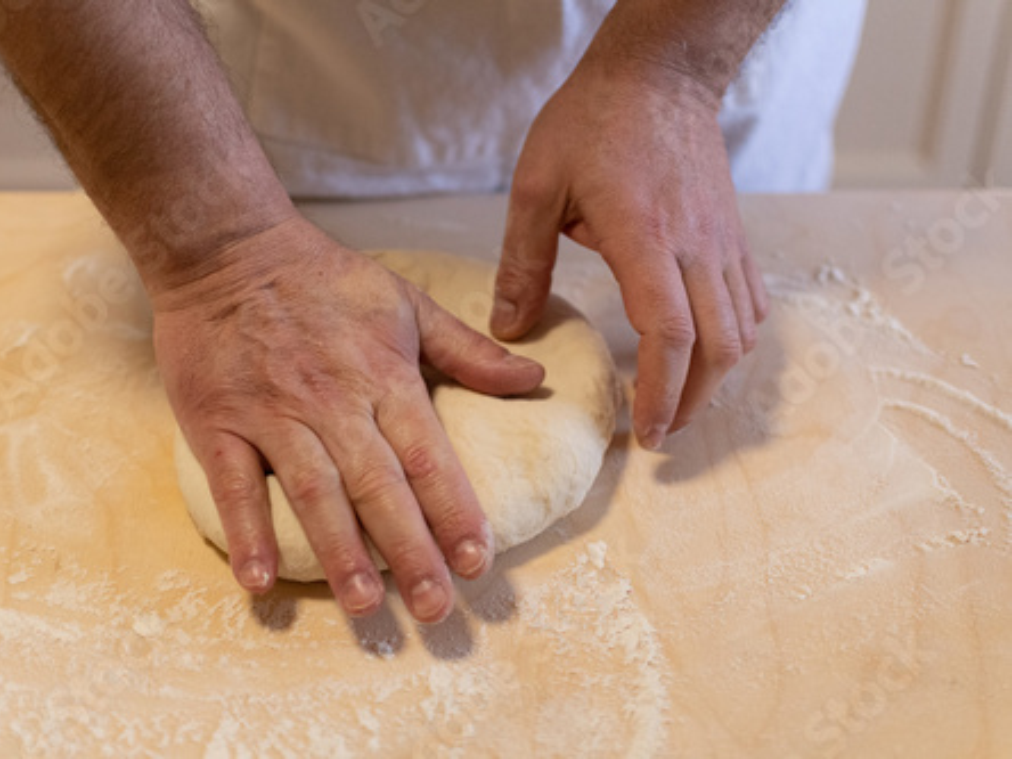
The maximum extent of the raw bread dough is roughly 0.175m.
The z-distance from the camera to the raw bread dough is 0.600m.
